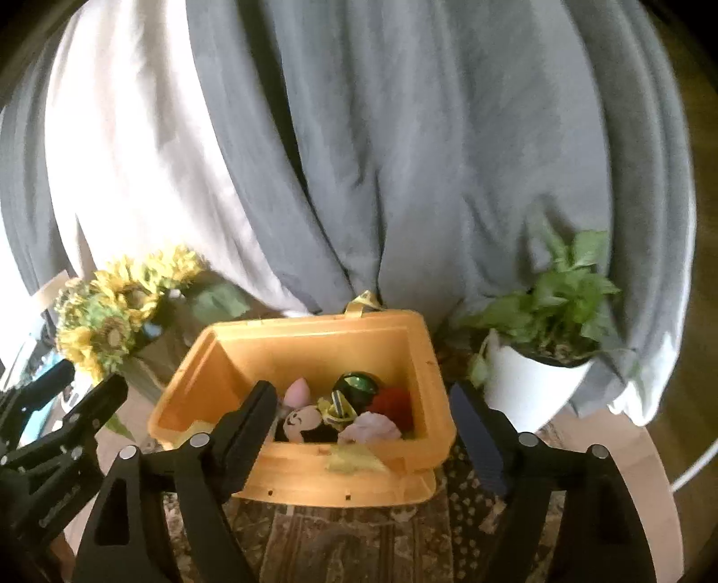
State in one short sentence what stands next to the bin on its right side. A leafy green plant in a white pot stands to the right of the bin.
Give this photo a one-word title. Bin
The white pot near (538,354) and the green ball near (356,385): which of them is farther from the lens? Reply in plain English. Probably the green ball.
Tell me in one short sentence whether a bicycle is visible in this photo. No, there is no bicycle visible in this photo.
